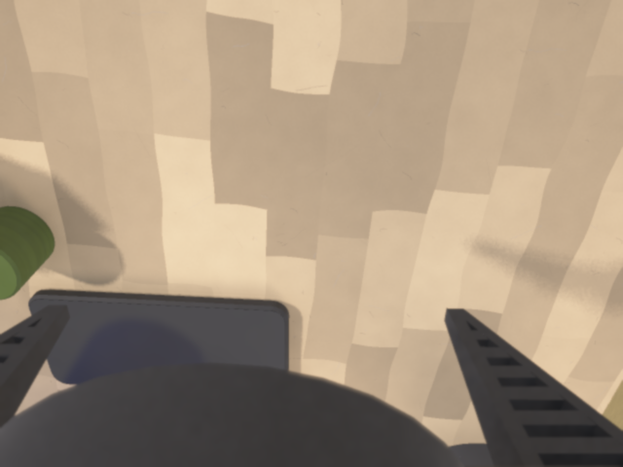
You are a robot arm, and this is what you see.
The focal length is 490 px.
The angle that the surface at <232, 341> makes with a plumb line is 90 deg.
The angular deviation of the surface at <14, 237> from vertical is 0 deg.
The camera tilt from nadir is 31 deg.
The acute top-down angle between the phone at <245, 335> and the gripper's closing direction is 0 deg.
